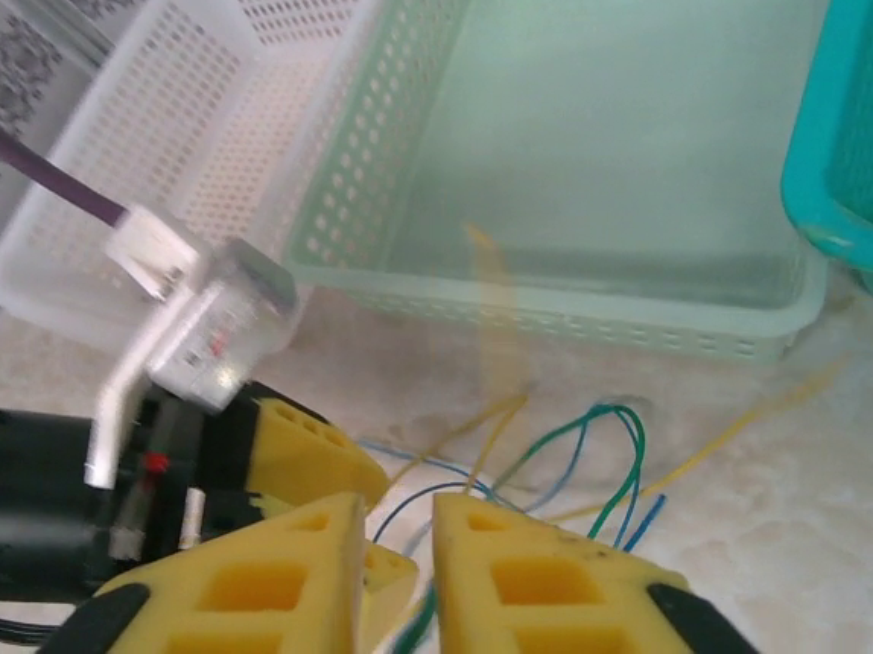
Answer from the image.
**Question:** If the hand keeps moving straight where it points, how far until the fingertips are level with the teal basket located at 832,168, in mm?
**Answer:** 131 millimeters.

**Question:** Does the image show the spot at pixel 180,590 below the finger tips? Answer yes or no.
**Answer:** Yes.

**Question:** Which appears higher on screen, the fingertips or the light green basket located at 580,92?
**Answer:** The light green basket located at 580,92 is higher in the picture.

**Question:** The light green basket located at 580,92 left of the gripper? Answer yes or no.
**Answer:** No.

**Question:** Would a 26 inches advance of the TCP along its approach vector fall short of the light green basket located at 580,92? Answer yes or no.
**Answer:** No.

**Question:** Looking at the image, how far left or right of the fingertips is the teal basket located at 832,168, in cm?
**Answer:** About 14.8 centimeters right.

